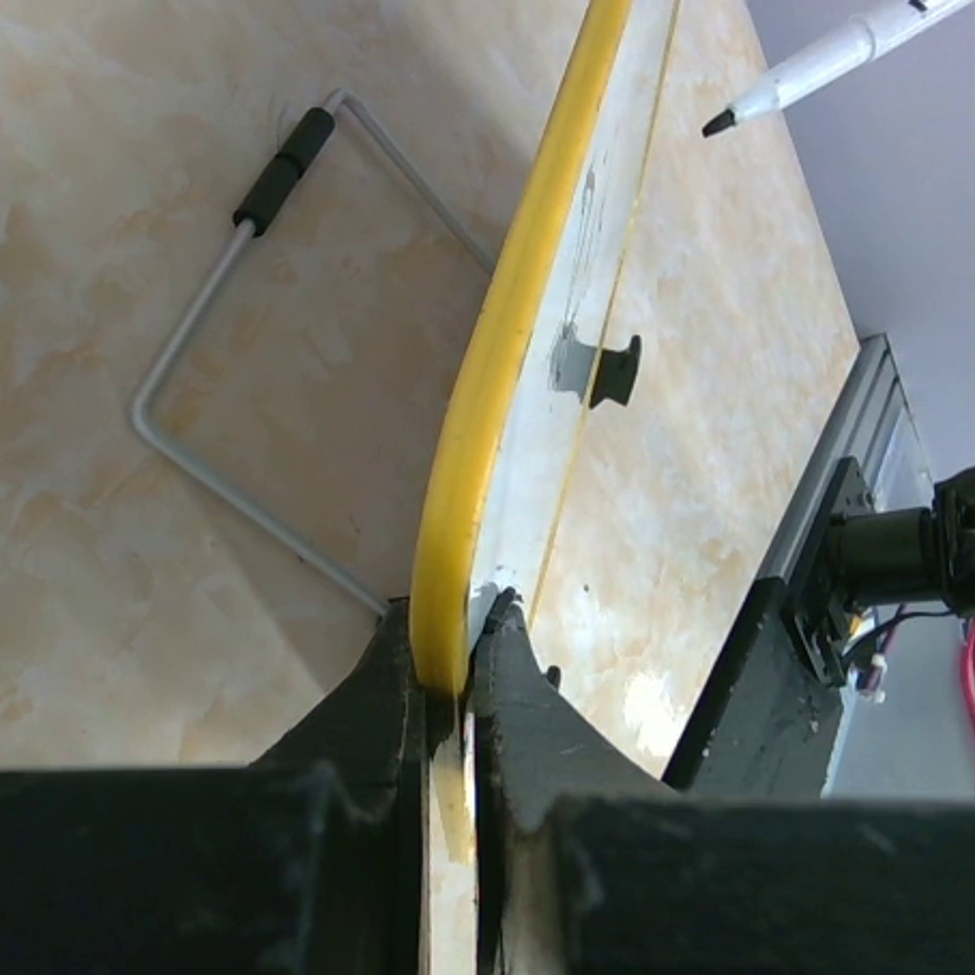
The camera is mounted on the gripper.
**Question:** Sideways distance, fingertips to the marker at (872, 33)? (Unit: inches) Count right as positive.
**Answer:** 3.2

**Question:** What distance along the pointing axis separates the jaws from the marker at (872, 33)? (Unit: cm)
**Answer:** 9.7

